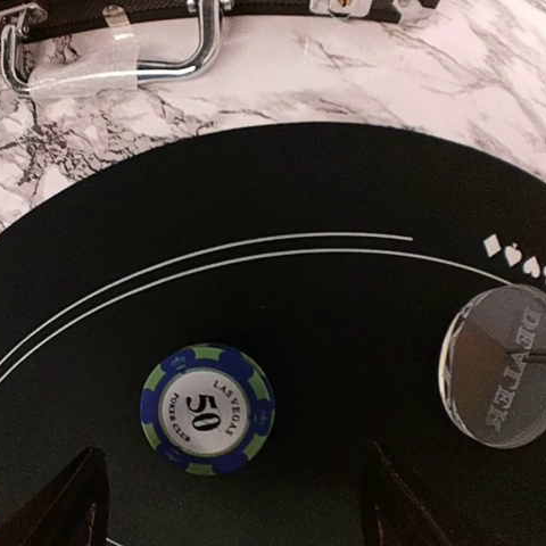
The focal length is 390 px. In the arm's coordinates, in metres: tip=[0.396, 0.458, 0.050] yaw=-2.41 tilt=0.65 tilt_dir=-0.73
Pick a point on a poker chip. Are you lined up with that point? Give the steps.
Poker chip: at (208, 400)
Going straight down, the gripper lands at: (238, 453)
Error right in the picture ≈ -0.009 m
Error up in the picture ≈ 0.016 m
Picture right, in the arm's axes = (cos(yaw), sin(yaw)) = (cos(-2.41), sin(-2.41)) = (-0.744, -0.668)
Picture up, in the arm's axes = (-sin(yaw), cos(yaw)) = (0.668, -0.744)
Move = error right · picture right + error up · picture up = -0.009 · (-0.744, -0.668) + 0.016 · (0.668, -0.744) = (0.017, -0.006) m
New position = tip + move = (0.396, 0.458) + (0.017, -0.006) = (0.413, 0.452) m
Distance to move = √(0.017² + (-0.006)²) = 0.018 m
Lined up (within 0.02 m)? 0.018 < 0.02, so yes
